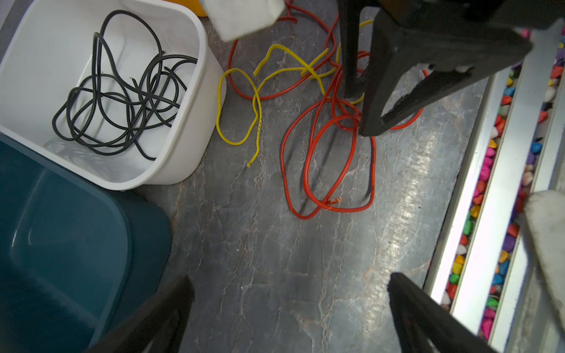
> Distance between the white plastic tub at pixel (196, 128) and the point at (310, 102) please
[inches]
About 4.6 in
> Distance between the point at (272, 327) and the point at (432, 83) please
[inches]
About 8.7 in
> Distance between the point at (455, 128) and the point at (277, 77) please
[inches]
About 7.1 in
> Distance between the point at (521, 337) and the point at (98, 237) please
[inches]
About 16.4 in
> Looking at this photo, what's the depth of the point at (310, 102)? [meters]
About 0.211 m
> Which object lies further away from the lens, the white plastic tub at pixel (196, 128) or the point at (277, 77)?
The point at (277, 77)
